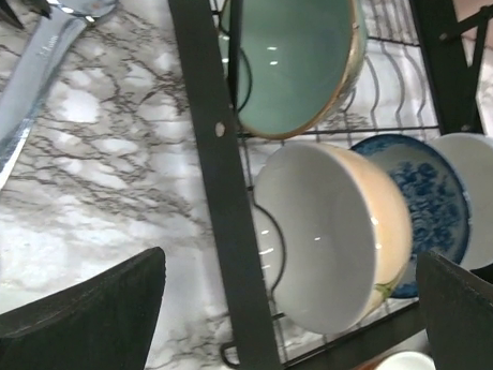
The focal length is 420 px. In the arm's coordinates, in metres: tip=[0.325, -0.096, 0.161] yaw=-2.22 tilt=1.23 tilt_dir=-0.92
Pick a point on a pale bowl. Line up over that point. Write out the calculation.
Pale bowl: at (488, 202)
Where the gripper would land: (157, 284)
Gap right in the picture: about 0.232 m
Gap up in the picture: about 0.071 m
Picture right, in the arm's axes = (cos(yaw), sin(yaw)) = (cos(-2.22), sin(-2.22)) = (-0.605, -0.797)
Picture up, in the arm's axes = (-sin(yaw), cos(yaw)) = (0.797, -0.605)
Move = gap right * picture right + gap up * picture up = 0.232 * (-0.605, -0.797) + 0.071 * (0.797, -0.605) = (-0.084, -0.228) m
Goal = tip + move = (0.325, -0.096) + (-0.084, -0.228) = (0.241, -0.324) m
Distance to move = sqrt((-0.084)^2 + (-0.228)^2) = 0.243 m
Already lined up (within 0.02 m)? 0.243 >= 0.02, so no
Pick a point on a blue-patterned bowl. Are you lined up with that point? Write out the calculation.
Blue-patterned bowl: at (423, 206)
Where the gripper would land: (157, 284)
Gap right in the picture: about 0.179 m
Gap up in the picture: about 0.064 m
Picture right, in the arm's axes = (cos(yaw), sin(yaw)) = (cos(-2.22), sin(-2.22)) = (-0.605, -0.797)
Picture up, in the arm's axes = (-sin(yaw), cos(yaw)) = (0.797, -0.605)
Move = gap right * picture right + gap up * picture up = 0.179 * (-0.605, -0.797) + 0.064 * (0.797, -0.605) = (-0.057, -0.181) m
Goal = tip + move = (0.325, -0.096) + (-0.057, -0.181) = (0.268, -0.277) m
Distance to move = sqrt((-0.057)^2 + (-0.181)^2) = 0.190 m
Lined up (within 0.02 m)? 0.190 >= 0.02, so no
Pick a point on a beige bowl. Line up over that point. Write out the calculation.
Beige bowl: at (332, 238)
Where the gripper would land: (157, 284)
Gap right in the picture: about 0.094 m
Gap up in the picture: about 0.031 m
Picture right, in the arm's axes = (cos(yaw), sin(yaw)) = (cos(-2.22), sin(-2.22)) = (-0.605, -0.797)
Picture up, in the arm's axes = (-sin(yaw), cos(yaw)) = (0.797, -0.605)
Move = gap right * picture right + gap up * picture up = 0.094 * (-0.605, -0.797) + 0.031 * (0.797, -0.605) = (-0.032, -0.094) m
Goal = tip + move = (0.325, -0.096) + (-0.032, -0.094) = (0.293, -0.190) m
Distance to move = sqrt((-0.032)^2 + (-0.094)^2) = 0.099 m
Already lined up (within 0.02 m)? 0.099 >= 0.02, so no
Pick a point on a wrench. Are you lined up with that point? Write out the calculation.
Wrench: at (27, 84)
Where the gripper would land: (157, 284)
Gap right in the picture: about -0.086 m
Gap up in the picture: about 0.107 m
Picture right, in the arm's axes = (cos(yaw), sin(yaw)) = (cos(-2.22), sin(-2.22)) = (-0.605, -0.797)
Picture up, in the arm's axes = (-sin(yaw), cos(yaw)) = (0.797, -0.605)
Move = gap right * picture right + gap up * picture up = -0.086 * (-0.605, -0.797) + 0.107 * (0.797, -0.605) = (0.137, 0.004) m
Goal = tip + move = (0.325, -0.096) + (0.137, 0.004) = (0.462, -0.092) m
Distance to move = sqrt(0.137^2 + 0.004^2) = 0.137 m
Lined up (within 0.02 m)? 0.137 >= 0.02, so no
